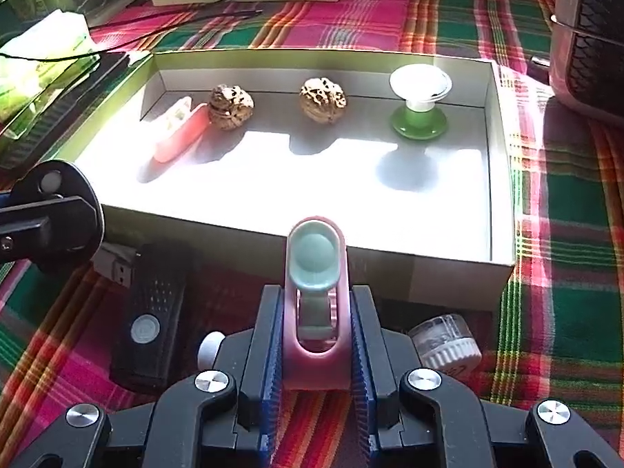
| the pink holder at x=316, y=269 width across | 0.7 inches. |
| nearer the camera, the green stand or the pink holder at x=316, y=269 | The pink holder. |
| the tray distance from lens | 7.9 inches. |
